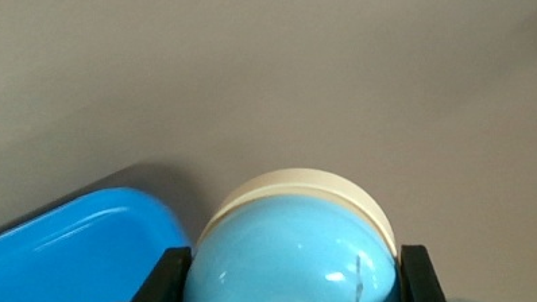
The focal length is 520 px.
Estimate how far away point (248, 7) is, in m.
0.328
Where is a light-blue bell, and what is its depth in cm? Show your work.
Location: (293, 273)
Edges: (186, 283), (400, 283)
Size in the image = 400 - 186 = 214 px
Real size: about 5.4 cm
Depth = focal length * real size / size in the image = 520 * 5.4 / 214 = 13.1 cm
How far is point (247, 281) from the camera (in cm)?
12.3
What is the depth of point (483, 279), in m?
0.390
